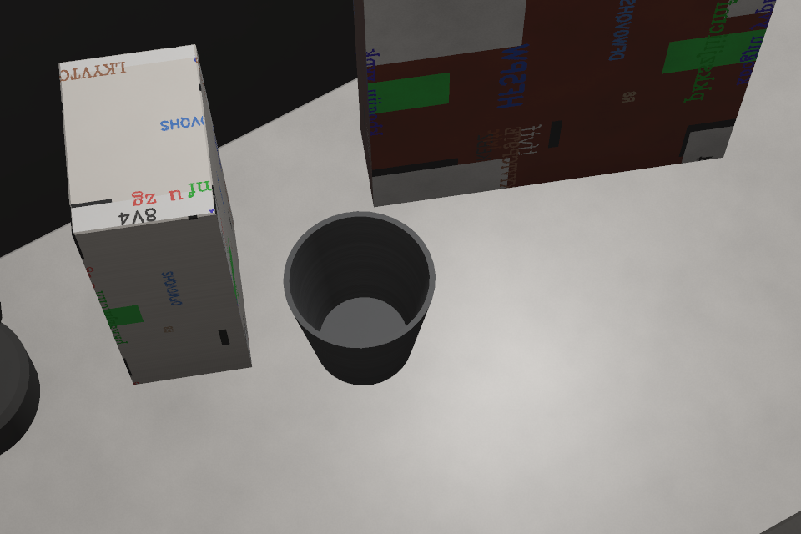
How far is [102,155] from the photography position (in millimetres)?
731

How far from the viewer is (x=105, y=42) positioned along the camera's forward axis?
3.102 ft

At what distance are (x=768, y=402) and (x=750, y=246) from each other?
94mm

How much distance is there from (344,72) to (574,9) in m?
0.365

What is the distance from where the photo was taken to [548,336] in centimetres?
88.2

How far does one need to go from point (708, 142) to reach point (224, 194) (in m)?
0.279

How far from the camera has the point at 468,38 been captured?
0.781 metres

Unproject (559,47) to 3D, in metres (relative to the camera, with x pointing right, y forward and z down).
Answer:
(0.079, 0.801, -0.109)

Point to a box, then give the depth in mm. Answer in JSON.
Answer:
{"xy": [153, 212], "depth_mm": 718}

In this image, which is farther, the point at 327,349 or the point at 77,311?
the point at 77,311

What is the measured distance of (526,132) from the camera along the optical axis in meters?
0.869

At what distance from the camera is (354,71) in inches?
44.19

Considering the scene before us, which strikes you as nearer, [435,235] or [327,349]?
[327,349]

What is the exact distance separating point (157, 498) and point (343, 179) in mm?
213

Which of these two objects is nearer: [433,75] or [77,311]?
[433,75]

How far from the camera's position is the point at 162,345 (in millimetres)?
831

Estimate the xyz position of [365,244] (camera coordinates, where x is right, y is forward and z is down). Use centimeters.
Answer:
(-1.8, 84.8, -1.2)

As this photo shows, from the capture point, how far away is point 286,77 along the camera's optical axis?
1.081 metres
